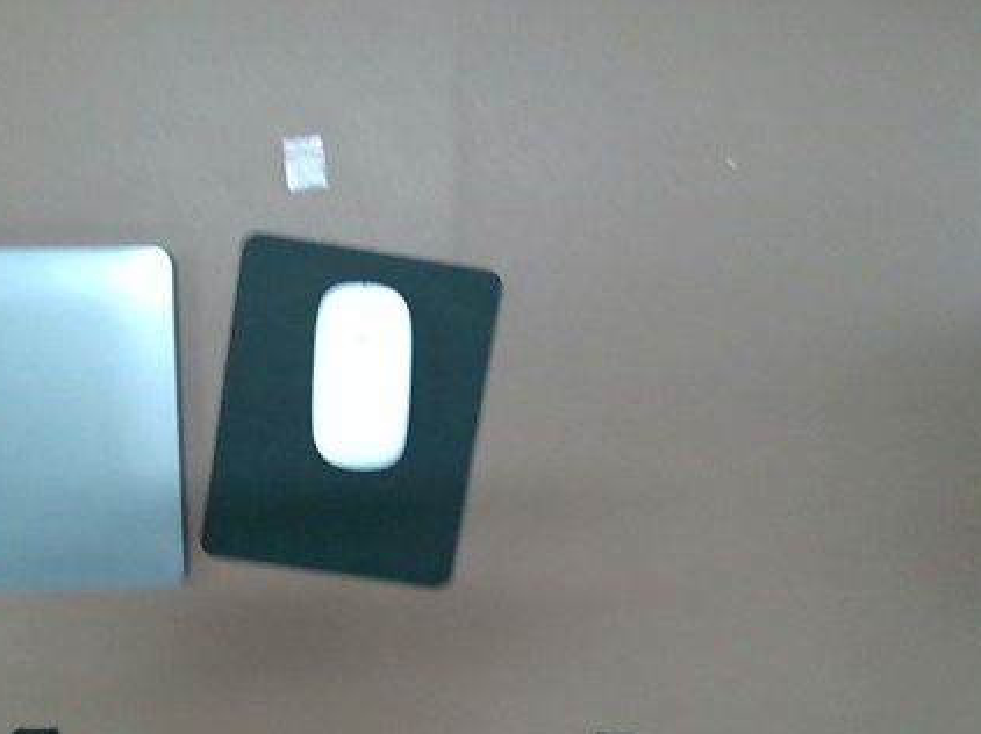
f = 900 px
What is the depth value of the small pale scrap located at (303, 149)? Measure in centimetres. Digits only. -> 54.7
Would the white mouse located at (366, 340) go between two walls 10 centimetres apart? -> Yes
